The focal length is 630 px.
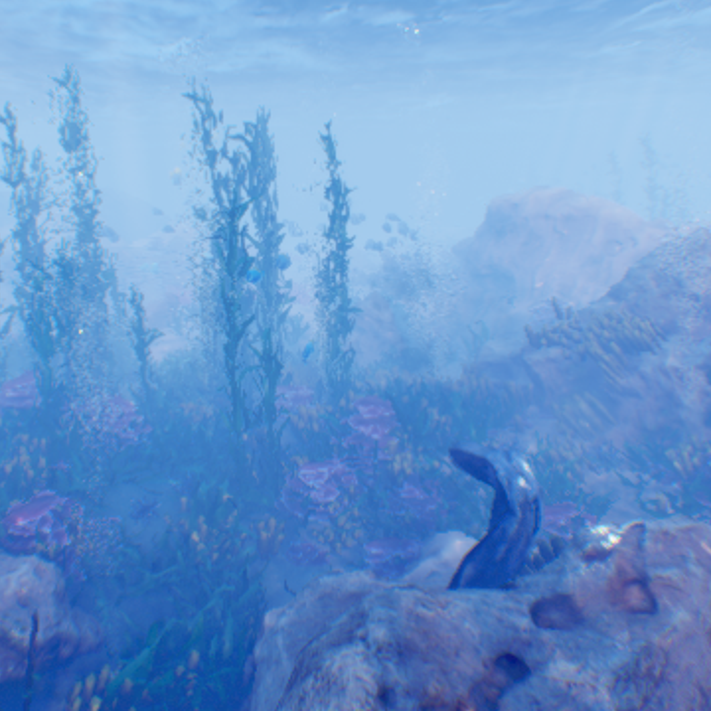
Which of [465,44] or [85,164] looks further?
[465,44]

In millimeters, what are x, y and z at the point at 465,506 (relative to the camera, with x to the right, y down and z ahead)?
(2026, 2786, 12858)

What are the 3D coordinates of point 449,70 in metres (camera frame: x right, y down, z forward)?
(5.57, -17.24, 36.65)

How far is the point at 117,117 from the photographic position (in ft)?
167

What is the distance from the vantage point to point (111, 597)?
10.0 metres

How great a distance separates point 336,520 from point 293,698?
6.32 metres

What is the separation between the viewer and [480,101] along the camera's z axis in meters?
52.4

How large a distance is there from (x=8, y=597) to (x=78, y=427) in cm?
453

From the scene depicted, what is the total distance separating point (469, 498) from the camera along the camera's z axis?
1331 cm

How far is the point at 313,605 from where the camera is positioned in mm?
8901

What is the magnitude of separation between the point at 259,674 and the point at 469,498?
6.16 m

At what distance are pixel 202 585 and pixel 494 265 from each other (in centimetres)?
1769

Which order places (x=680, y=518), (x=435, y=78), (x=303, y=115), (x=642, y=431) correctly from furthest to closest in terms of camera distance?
(x=303, y=115) > (x=435, y=78) > (x=642, y=431) > (x=680, y=518)

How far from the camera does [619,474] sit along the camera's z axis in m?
12.6

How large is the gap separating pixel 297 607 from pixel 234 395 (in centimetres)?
432

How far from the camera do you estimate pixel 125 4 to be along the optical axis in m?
20.3

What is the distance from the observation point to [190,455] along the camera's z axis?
13283mm

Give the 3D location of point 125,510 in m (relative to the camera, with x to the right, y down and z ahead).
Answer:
(-4.28, 2.79, 11.77)

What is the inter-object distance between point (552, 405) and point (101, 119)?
5064 cm

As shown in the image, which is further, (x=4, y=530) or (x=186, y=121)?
(x=186, y=121)

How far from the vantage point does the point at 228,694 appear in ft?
30.0

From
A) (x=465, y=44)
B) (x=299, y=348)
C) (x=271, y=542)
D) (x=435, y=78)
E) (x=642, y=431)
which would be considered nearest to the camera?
(x=271, y=542)

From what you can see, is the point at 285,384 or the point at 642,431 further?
the point at 285,384
